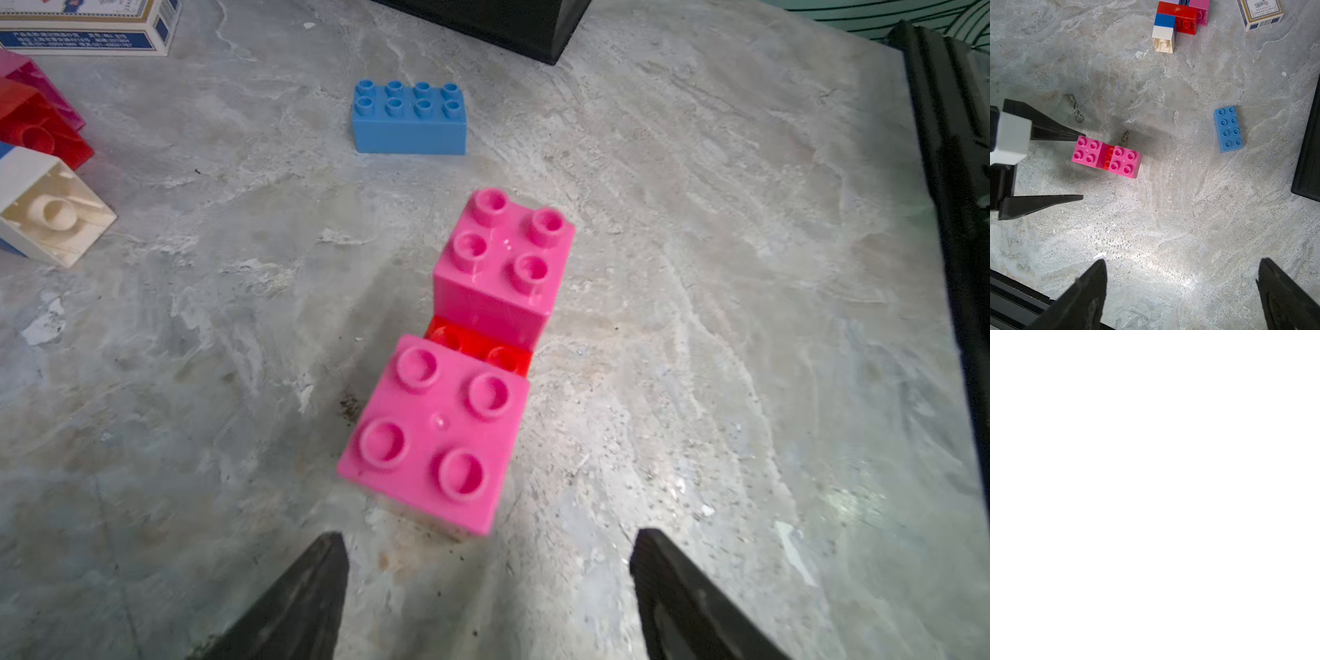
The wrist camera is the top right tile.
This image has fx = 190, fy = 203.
what in-plane offset gets the end effector aligned with the white-and-blue card box at (1261, 12) in the wrist cam view
A: right 12.9 centimetres / up 15.7 centimetres
B: left 12.9 centimetres / down 15.7 centimetres
C: right 12.9 centimetres / down 15.7 centimetres
D: left 12.9 centimetres / up 15.7 centimetres
A
What is the two-direction offset between the gripper axis and the blue brick at (1227, 130)?
A: right 7.0 centimetres / up 0.4 centimetres
B: left 7.0 centimetres / up 0.4 centimetres
A
How much reach is still needed along the approach axis to get level with the white-and-blue card box at (1261, 12)?
A: 16.9 centimetres
B: 9.1 centimetres
C: 31.3 centimetres
C
how far is the blue brick at (1227, 130) in front of gripper along the direction its pointing
A: 39.7 centimetres
B: 11.1 centimetres
C: 21.0 centimetres
C
